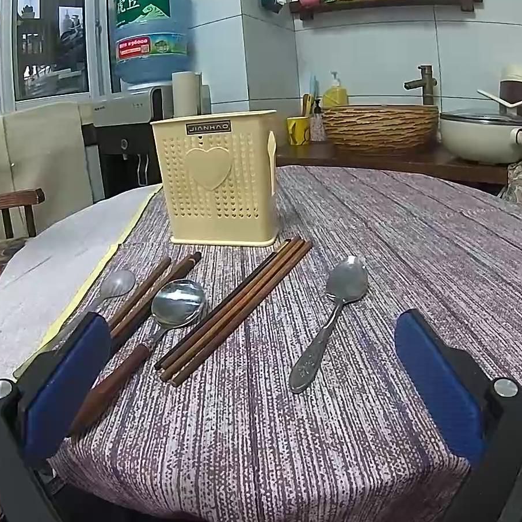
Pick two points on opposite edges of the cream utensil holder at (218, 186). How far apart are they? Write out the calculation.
Real size ≈ 13.6 cm
Edges: (162, 181), (276, 178)
Apparent size = √((276 − 162)² + (181 − 178)²) = 114 px
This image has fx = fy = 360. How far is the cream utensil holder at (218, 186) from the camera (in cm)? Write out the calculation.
Depth = focal length × real size ÷ apparent size = 360 × 13.6 ÷ 114 = 42.9 cm
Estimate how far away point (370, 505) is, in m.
0.122
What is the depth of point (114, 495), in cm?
14.8
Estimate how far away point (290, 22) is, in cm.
131.4
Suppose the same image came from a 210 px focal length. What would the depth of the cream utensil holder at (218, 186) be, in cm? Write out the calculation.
Depth = focal length × real size ÷ apparent size = 210 × 13.6 ÷ 114 = 25.1 cm
